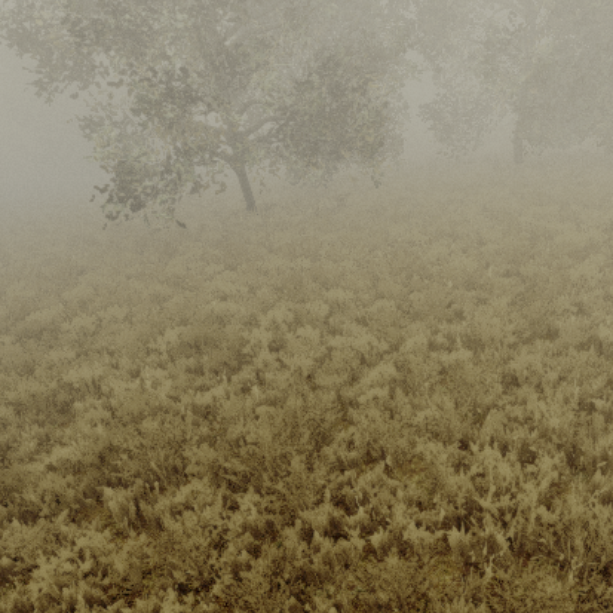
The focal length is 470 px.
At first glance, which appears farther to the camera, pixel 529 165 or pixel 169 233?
pixel 529 165

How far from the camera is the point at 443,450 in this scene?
4579 mm

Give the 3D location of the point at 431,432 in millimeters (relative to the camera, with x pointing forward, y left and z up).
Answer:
(5415, -1500, -1517)

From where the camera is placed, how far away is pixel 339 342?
750 centimetres

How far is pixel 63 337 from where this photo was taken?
408 inches

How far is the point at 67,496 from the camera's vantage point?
16.5 feet

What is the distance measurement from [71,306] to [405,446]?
8220mm

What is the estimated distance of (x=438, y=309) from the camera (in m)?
7.78

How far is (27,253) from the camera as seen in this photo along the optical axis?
18.9m

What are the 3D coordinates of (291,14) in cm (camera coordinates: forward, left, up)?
(1598, 33, 909)

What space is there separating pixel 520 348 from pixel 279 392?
332 cm

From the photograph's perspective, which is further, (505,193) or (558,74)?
(558,74)

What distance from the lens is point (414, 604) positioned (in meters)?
3.43

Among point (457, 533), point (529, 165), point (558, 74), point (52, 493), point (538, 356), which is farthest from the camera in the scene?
point (529, 165)

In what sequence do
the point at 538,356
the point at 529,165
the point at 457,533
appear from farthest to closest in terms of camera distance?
the point at 529,165 > the point at 538,356 > the point at 457,533

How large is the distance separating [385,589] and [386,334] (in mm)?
4658

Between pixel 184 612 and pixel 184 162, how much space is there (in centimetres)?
1374

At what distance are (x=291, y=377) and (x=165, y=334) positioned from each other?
2.65 m

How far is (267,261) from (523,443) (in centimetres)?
842

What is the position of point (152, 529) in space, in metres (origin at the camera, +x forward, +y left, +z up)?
(4.72, 1.49, -2.21)

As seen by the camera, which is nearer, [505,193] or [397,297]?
[397,297]

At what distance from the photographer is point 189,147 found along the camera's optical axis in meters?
16.1

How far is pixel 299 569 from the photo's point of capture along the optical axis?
3.68 m
